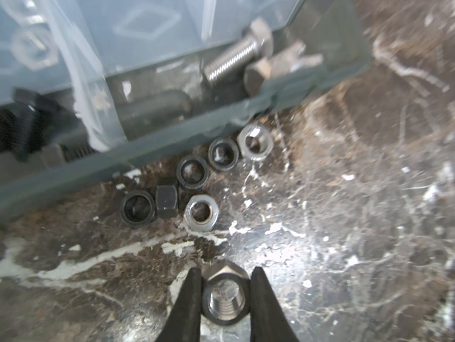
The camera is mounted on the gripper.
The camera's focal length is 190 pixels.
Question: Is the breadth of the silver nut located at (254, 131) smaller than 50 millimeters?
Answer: Yes

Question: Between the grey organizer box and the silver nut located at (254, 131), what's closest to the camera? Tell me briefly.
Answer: the grey organizer box

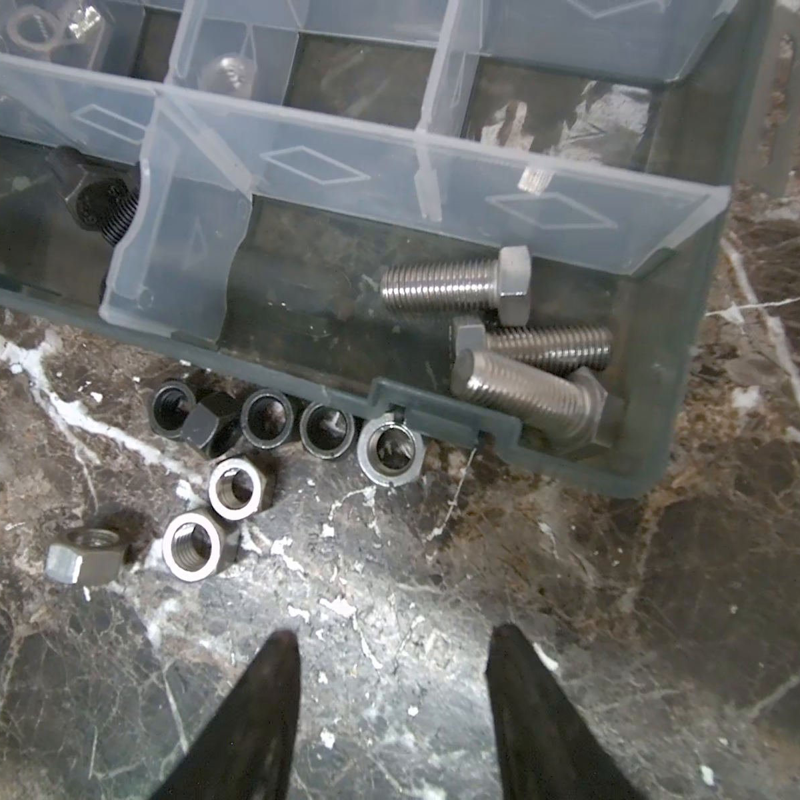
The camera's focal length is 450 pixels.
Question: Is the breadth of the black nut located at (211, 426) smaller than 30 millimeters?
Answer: Yes

